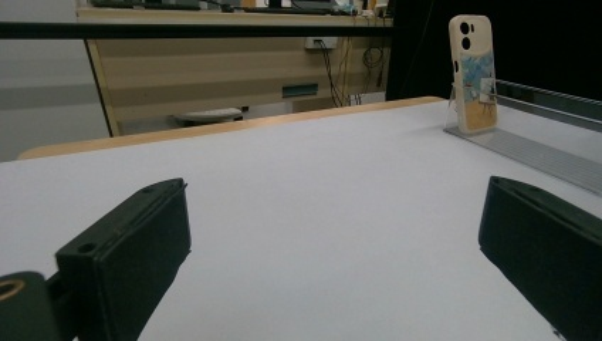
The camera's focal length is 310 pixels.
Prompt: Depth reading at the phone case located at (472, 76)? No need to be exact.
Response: around 0.45 m

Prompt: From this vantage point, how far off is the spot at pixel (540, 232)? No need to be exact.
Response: around 0.07 m

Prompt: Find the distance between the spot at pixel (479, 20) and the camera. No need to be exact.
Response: around 0.45 m

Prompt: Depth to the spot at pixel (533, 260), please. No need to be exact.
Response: around 0.08 m

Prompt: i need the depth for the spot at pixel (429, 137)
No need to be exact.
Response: around 0.46 m

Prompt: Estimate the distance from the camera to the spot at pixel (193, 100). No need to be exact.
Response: around 1.42 m

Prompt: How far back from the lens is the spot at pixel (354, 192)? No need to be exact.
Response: around 0.31 m

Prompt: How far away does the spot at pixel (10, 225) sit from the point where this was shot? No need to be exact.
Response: around 0.25 m

